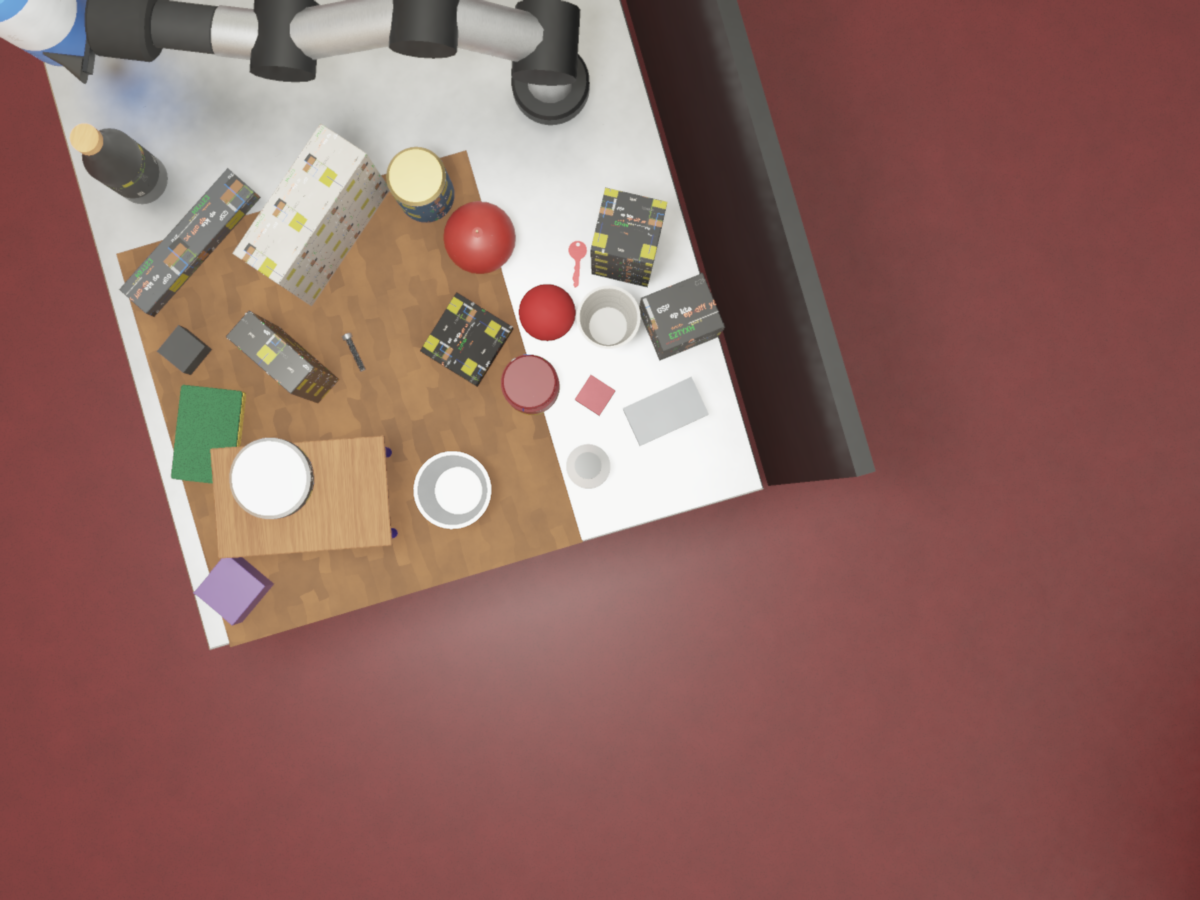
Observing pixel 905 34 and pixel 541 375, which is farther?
pixel 905 34

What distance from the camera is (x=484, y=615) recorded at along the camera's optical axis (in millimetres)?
2731

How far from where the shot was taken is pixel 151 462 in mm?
2738

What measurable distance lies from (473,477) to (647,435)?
0.686 ft

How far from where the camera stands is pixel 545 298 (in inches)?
78.17

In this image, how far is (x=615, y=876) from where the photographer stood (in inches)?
107.02

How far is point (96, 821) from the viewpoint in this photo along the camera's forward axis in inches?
107.14

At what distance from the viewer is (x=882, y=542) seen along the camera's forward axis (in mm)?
2734

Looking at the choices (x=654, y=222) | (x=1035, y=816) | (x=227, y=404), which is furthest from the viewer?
(x=1035, y=816)

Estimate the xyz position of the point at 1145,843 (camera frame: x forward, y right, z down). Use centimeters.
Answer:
(271.9, 84.4, 60.9)

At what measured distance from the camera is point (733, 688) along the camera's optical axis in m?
2.73

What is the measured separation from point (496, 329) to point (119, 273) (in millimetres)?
448

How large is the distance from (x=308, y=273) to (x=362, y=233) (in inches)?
5.50

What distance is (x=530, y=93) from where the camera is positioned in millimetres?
2022

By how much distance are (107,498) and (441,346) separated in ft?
3.11

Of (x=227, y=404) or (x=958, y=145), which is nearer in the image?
(x=227, y=404)

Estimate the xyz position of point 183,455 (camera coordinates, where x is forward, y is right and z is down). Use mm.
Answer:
(2018, -478, 6)
